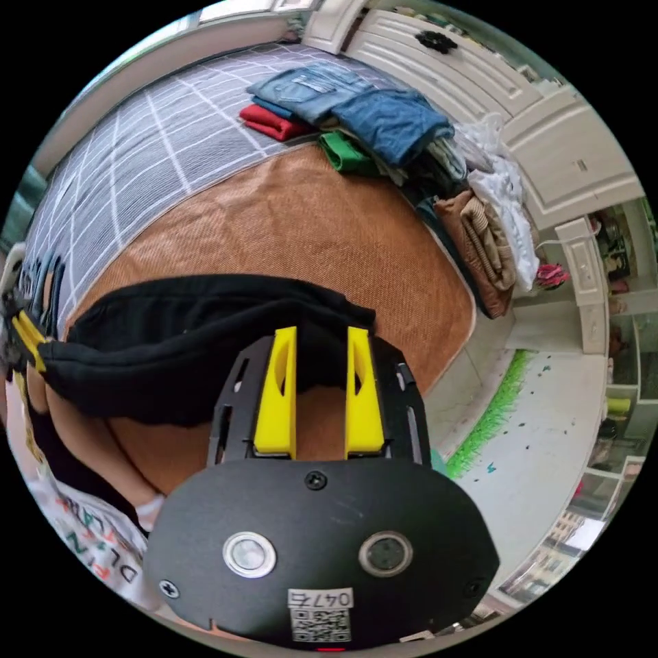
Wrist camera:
- the point at (213, 186) depth from viewpoint (mm): 310
- the point at (323, 170) depth from viewpoint (mm): 368
- the point at (488, 342) depth from viewpoint (mm): 1199
- the point at (194, 447) depth from viewpoint (mm): 280
- the point at (497, 277) depth from viewpoint (mm): 366
